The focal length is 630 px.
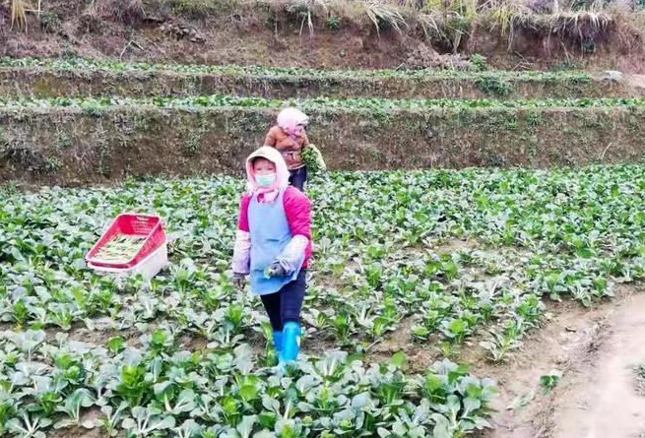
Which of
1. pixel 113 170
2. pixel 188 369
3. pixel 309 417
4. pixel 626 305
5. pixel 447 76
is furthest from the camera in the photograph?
pixel 447 76

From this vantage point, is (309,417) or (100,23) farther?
(100,23)

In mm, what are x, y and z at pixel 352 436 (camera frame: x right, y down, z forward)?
(167, 1230, 3561)

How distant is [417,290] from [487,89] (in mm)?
15666

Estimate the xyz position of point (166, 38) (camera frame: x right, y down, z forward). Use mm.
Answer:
(-5279, -6116, 21365)

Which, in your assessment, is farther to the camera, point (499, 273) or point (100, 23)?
point (100, 23)

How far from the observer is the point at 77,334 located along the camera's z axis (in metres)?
5.11

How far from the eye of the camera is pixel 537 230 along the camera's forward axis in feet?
25.9

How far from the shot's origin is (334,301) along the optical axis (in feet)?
18.4

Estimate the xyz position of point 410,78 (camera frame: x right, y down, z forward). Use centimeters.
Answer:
(264, -423, 1889)

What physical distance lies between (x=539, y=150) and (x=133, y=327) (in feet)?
42.9

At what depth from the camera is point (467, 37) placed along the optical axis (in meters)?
25.9

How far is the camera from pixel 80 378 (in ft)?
13.1

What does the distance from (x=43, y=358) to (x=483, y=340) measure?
10.9 feet

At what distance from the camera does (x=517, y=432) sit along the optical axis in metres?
3.91

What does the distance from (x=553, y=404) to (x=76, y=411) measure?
3.00 m

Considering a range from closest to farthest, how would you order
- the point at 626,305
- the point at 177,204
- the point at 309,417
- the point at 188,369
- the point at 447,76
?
1. the point at 309,417
2. the point at 188,369
3. the point at 626,305
4. the point at 177,204
5. the point at 447,76

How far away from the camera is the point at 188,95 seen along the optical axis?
16.1 metres

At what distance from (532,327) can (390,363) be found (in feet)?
5.80

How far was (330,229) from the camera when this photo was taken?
805 centimetres

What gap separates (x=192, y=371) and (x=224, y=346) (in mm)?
702

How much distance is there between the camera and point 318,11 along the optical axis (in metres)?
23.3

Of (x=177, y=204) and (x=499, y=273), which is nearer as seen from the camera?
(x=499, y=273)
